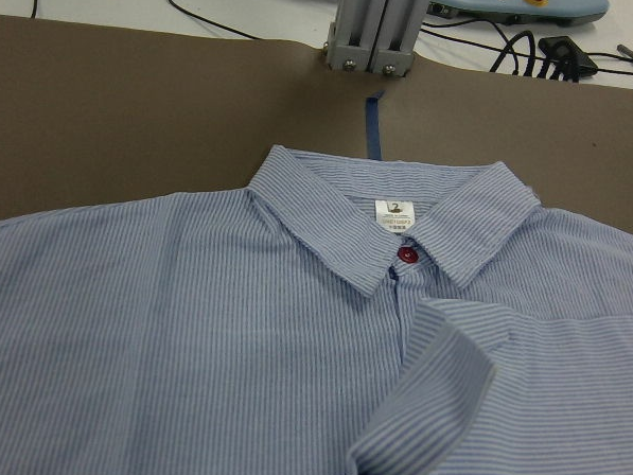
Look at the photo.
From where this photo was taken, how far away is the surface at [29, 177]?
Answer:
About 300 mm from the camera.
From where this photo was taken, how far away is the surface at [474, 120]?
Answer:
About 394 mm from the camera.
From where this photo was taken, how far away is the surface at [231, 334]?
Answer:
About 261 mm from the camera.
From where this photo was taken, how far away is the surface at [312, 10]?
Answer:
About 637 mm from the camera.
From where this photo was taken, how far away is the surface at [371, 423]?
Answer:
About 173 mm from the camera.
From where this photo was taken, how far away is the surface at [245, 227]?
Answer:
About 301 mm from the camera.
